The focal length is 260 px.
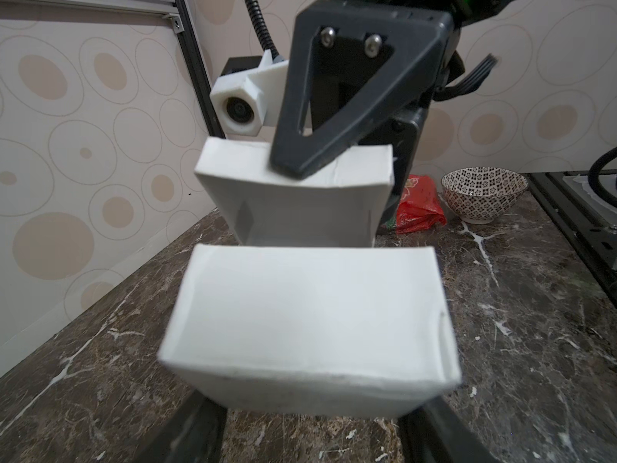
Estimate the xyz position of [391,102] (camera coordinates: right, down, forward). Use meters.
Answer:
(0.033, -0.048, 0.102)

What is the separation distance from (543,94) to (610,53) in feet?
0.29

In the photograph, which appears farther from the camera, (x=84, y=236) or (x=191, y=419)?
(x=84, y=236)

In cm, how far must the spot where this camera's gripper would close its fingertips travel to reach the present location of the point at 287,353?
4.2

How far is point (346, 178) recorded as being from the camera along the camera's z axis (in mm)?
93

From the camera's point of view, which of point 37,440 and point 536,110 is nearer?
point 37,440

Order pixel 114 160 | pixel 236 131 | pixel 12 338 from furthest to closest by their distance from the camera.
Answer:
pixel 114 160 → pixel 12 338 → pixel 236 131

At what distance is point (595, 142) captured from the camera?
474mm

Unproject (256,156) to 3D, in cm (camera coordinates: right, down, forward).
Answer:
(-2.1, -2.8, 10.4)

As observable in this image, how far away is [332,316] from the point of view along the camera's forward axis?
6.4 cm

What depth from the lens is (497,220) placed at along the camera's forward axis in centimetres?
42.7

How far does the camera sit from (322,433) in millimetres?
227

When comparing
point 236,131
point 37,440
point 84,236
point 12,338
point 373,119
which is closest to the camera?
point 373,119

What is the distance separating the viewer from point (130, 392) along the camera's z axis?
29.5 cm

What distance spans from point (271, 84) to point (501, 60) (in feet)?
1.67

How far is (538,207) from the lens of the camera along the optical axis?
43.5cm

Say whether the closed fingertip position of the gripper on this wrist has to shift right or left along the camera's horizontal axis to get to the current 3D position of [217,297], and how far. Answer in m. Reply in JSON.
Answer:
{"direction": "left", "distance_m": 0.025}

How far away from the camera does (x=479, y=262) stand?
356 millimetres

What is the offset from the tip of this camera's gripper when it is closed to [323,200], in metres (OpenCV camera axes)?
(0.005, -0.061, 0.002)

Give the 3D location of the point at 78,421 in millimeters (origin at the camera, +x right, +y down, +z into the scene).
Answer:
(-243, 188, 278)

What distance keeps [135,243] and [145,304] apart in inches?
7.62

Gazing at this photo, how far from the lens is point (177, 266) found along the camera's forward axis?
496mm

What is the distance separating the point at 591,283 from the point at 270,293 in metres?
0.41

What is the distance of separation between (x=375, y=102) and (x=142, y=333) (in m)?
0.42

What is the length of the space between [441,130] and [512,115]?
123 millimetres

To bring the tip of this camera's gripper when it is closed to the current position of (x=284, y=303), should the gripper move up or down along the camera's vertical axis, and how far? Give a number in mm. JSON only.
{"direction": "up", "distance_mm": 32}

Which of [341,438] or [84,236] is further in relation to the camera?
[84,236]
